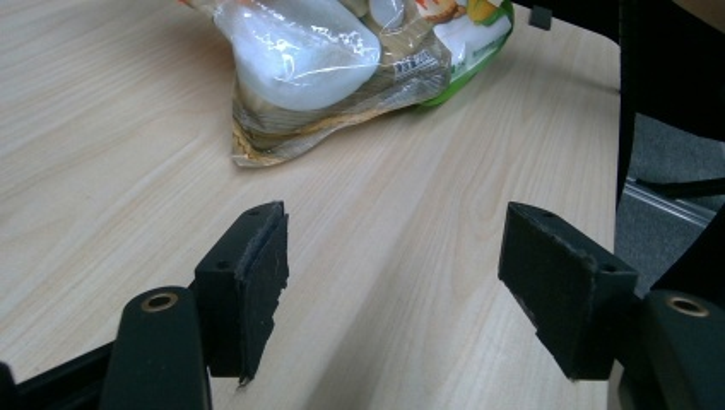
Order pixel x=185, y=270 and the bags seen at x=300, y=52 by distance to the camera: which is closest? pixel x=185, y=270
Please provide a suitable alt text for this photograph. A black two-jawed gripper is open above a light wood-grain table, with a shiny plastic package lying ahead of it.
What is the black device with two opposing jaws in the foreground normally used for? It is normally used for grasping and holding objects so that they can be picked up and moved.
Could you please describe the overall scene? The view looks over a pale wood-grain surface, with two black gripper jaws standing apart in the foreground. A glossy, partly transparent package with white contents and colourful printing lies near the top of the view. Grey flooring and dark objects are visible beyond the table on the right.
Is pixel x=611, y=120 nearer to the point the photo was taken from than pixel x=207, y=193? no
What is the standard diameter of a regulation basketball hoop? A regulation basketball hoop has an inside diameter of 18 inches, or approximately 46 centimetres.
